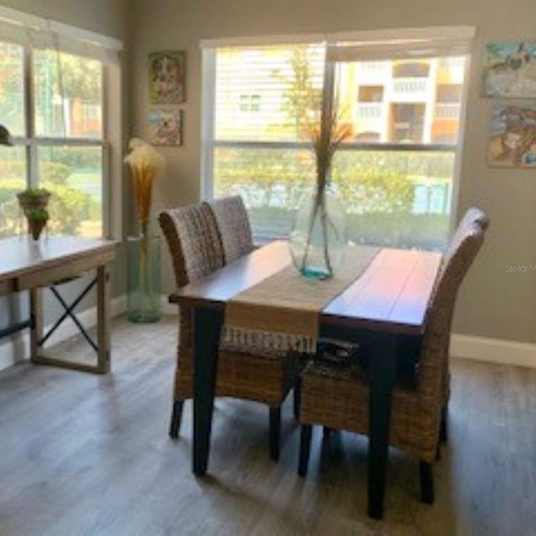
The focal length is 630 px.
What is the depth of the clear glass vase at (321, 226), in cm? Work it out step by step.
Endpoints: (325, 187), (325, 279)
Real span ~ 39.7 cm
Apparent span = 279 - 187 = 92 px
Distance = focal length * real span / apparent span = 630 * 39.7 / 92 = 271.9 cm
